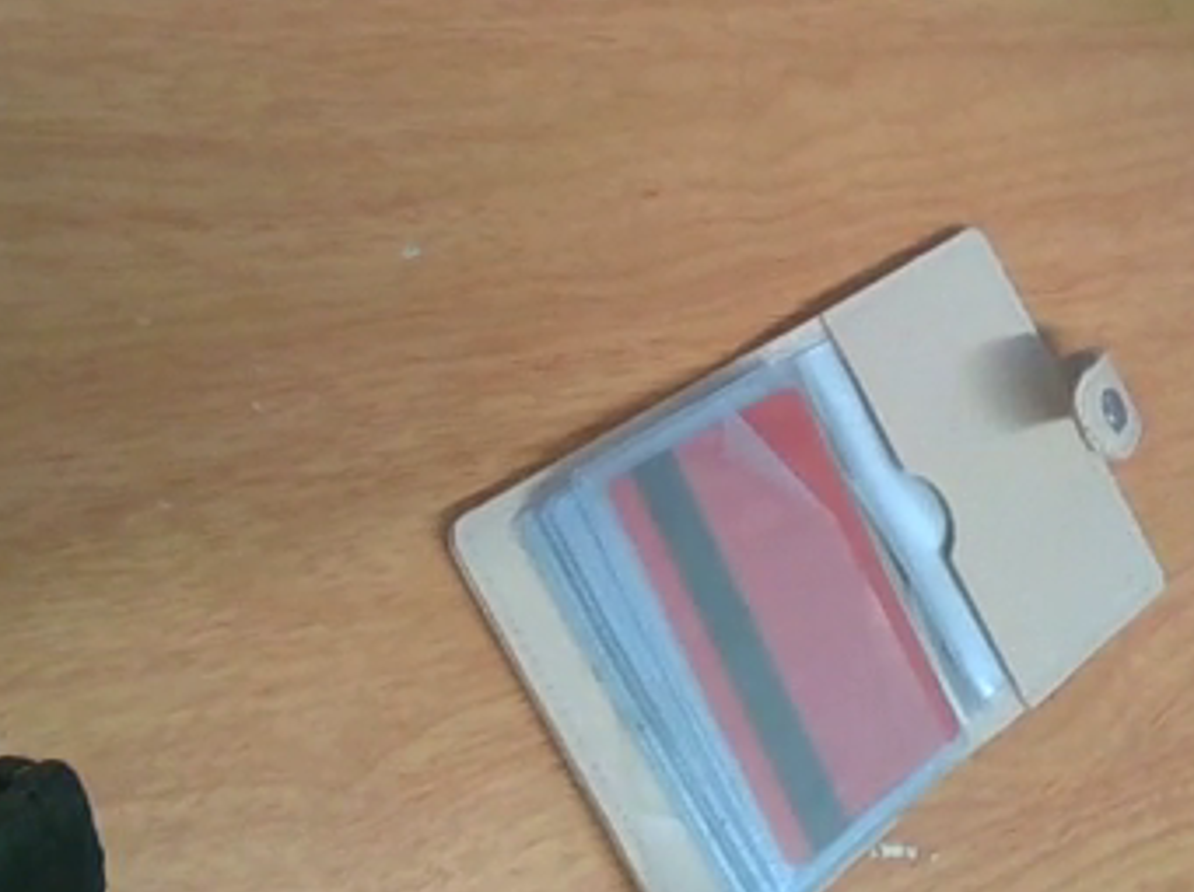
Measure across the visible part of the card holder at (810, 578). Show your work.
Actual span ≈ 9.9 cm
Edge pixels: (711, 374), (938, 776)
Apparent span = √((938 − 711)² + (776 − 374)²) = 462 px
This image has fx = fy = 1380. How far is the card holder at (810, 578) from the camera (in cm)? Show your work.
Depth = focal length × actual span / apparent span = 1380 × 9.9 / 462 = 29.6 cm
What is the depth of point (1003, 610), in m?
0.32
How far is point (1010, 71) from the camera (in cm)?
36.7
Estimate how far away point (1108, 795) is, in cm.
33.1
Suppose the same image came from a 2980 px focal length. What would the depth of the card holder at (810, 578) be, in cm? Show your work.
Depth = focal length × actual span / apparent span = 2980 × 9.9 / 462 = 63.9 cm
